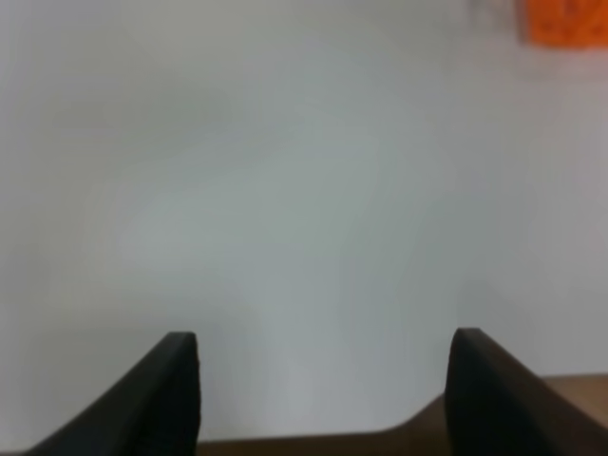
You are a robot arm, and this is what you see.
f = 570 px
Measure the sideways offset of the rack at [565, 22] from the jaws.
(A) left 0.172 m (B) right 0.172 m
(B) right 0.172 m

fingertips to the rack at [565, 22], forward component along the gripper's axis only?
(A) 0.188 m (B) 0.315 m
(B) 0.315 m

